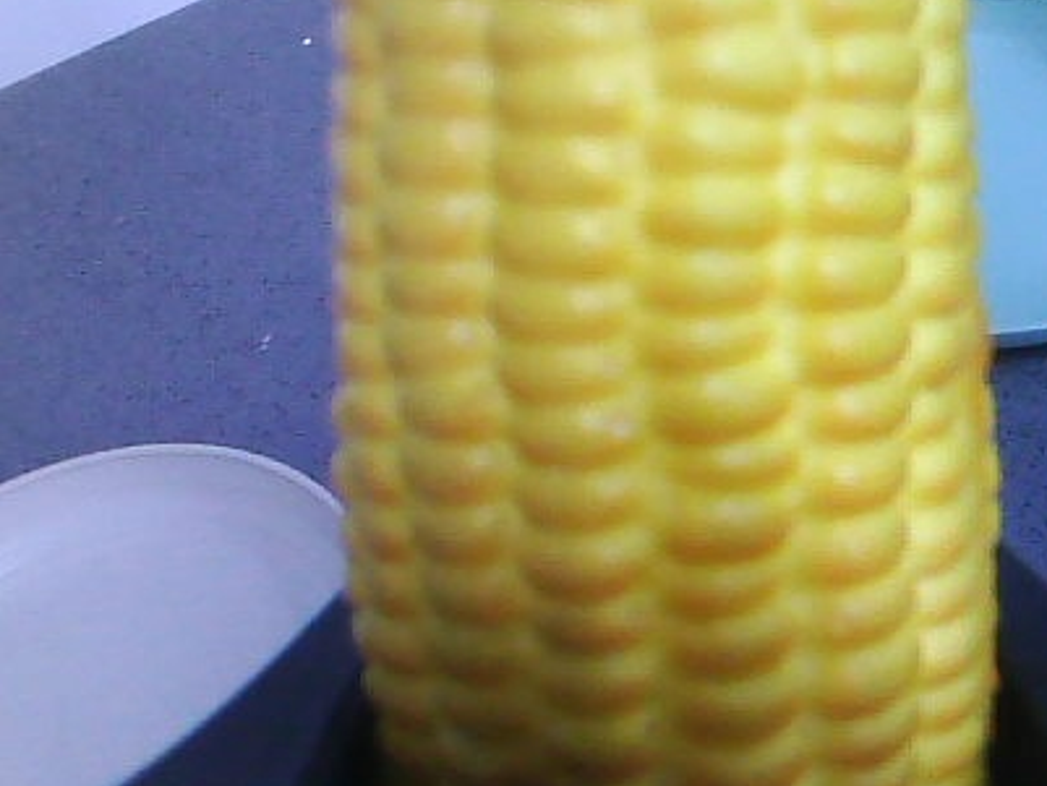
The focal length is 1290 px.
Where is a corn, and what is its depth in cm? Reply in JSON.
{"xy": [669, 463], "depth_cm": 7.5}
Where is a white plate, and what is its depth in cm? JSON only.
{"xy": [66, 625], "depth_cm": 40.3}
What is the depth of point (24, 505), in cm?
42.2
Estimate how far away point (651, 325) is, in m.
0.074
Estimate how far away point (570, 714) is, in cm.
7.9
